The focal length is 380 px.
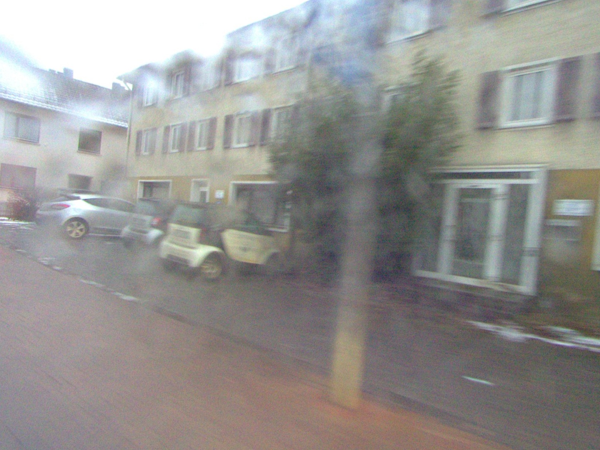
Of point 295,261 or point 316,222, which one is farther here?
point 295,261

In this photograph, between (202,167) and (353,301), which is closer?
(353,301)

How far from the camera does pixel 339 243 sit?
25.6 feet

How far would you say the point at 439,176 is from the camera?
835 centimetres

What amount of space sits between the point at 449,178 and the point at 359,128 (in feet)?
20.2

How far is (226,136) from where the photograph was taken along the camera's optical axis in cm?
1489

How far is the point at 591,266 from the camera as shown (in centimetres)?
685

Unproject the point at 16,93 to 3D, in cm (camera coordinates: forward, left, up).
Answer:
(2239, 1568, 697)

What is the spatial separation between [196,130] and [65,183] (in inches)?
480

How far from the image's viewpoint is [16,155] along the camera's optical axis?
22.4m

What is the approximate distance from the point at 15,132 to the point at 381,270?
23.6 meters

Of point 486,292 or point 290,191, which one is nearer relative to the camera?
point 486,292

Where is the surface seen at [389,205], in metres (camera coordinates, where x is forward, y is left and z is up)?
(7.34, -1.74, 0.37)

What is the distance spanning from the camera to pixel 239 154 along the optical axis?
14.3 meters

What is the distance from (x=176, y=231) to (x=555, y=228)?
7699 millimetres

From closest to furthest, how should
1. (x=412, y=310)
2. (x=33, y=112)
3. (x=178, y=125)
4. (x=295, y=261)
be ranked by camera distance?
(x=412, y=310) → (x=295, y=261) → (x=178, y=125) → (x=33, y=112)

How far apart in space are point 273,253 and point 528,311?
5531 millimetres

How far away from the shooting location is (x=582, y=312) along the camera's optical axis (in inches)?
270

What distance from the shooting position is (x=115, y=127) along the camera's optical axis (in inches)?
990

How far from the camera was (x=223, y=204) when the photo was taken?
14.8 m

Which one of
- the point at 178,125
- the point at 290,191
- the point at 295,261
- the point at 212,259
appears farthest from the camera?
the point at 178,125

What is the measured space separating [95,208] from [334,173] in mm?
8559

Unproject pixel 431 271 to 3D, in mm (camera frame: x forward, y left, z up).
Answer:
(9471, -3335, -1125)
